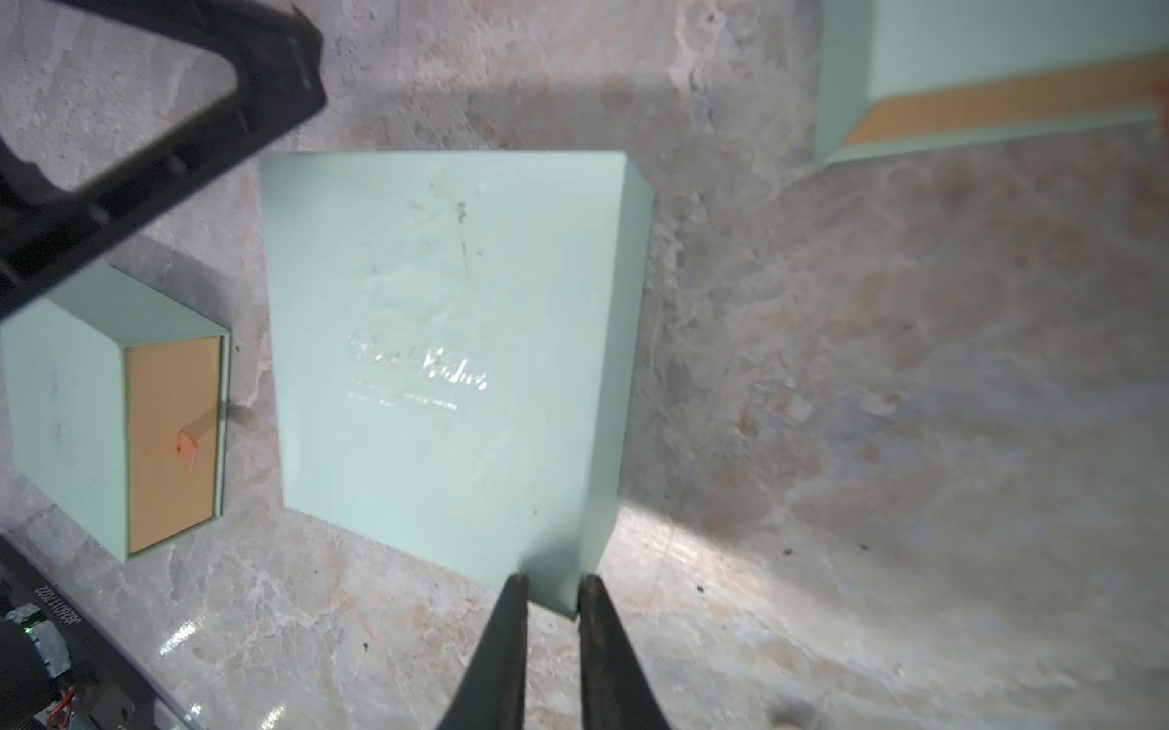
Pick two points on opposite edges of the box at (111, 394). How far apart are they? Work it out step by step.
Real size ~ 11.2 cm
Edges: (103, 546), (118, 271)
Apparent size = sqrt((118 - 103)**2 + (546 - 271)**2) = 275 px
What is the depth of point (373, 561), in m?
0.163
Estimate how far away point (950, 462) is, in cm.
9.1
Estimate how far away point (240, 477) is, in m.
0.186
